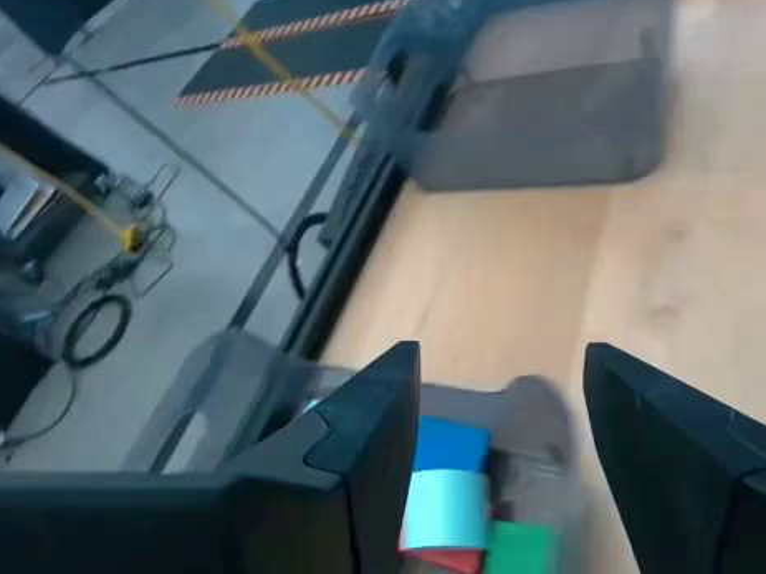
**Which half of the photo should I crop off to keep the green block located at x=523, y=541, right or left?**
left

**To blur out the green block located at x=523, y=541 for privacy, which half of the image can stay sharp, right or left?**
left

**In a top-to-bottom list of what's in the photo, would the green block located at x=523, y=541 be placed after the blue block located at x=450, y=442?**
yes

